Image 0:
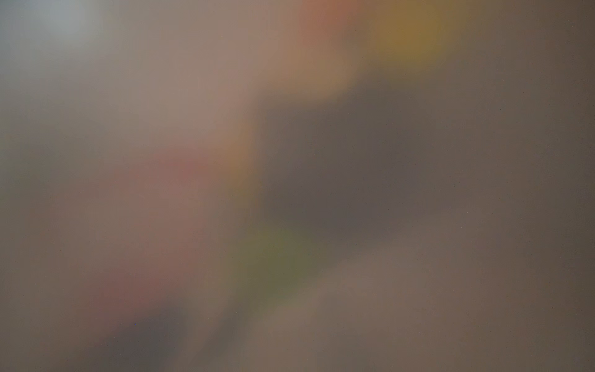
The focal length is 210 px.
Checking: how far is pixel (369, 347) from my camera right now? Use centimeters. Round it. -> 3 cm
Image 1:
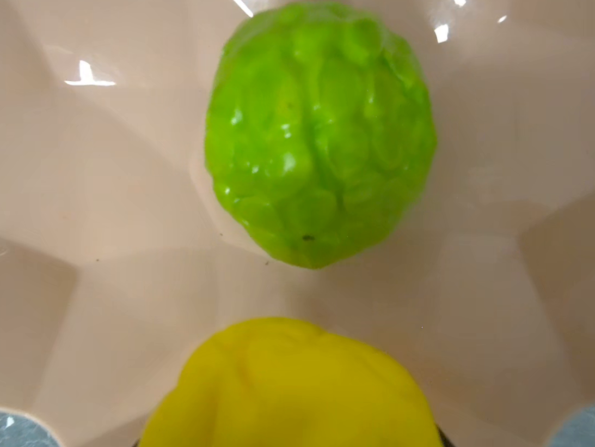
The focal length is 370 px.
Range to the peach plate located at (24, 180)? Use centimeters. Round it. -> 14 cm
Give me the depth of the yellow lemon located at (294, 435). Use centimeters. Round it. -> 7 cm
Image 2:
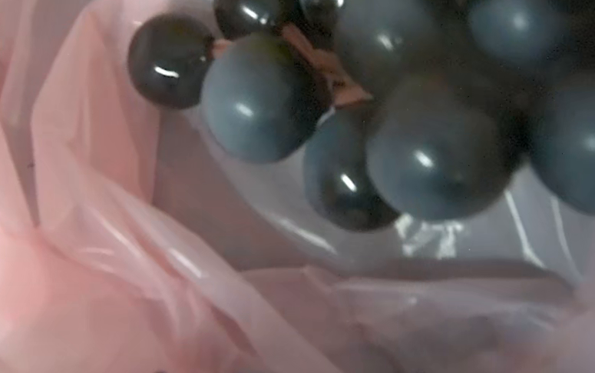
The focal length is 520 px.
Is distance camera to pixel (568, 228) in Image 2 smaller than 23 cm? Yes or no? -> yes
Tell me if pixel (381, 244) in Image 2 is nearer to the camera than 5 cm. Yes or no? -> no
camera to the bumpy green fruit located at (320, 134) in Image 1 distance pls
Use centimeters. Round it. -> 9 cm
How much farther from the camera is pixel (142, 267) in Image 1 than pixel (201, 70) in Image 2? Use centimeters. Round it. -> 5 cm
